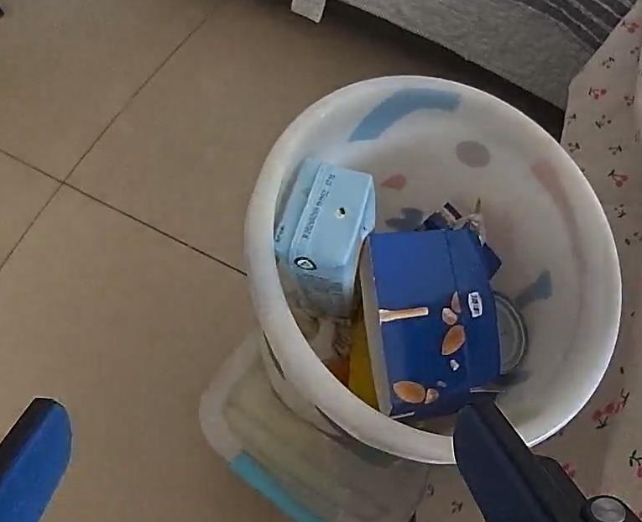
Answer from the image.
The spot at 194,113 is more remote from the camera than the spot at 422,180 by 28.8 cm.
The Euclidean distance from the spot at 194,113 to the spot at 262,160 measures 11.2 cm.
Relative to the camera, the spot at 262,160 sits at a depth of 60.0 cm.
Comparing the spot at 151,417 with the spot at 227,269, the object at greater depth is the spot at 227,269.
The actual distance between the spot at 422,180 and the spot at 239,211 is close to 28.8 cm.
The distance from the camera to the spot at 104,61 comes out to 63.7 cm.
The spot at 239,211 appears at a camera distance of 56.9 cm.
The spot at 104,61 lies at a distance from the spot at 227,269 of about 36.4 cm.
